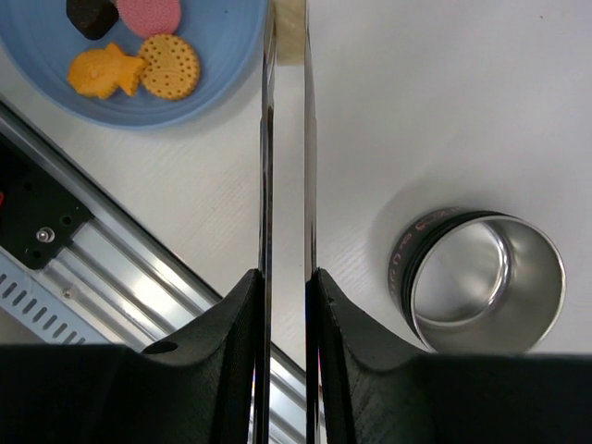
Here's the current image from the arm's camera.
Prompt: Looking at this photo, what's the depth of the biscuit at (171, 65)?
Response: 10.7 inches from the camera.

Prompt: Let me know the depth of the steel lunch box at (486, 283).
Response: The depth is 12.6 inches.

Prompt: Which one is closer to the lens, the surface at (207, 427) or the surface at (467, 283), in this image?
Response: That would be the surface at (207, 427).

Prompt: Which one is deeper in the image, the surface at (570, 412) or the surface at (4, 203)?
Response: The surface at (4, 203), I'd say.

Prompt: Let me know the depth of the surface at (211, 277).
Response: 12.6 inches from the camera.

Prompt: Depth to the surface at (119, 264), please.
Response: It's roughly 12.3 inches from the lens.

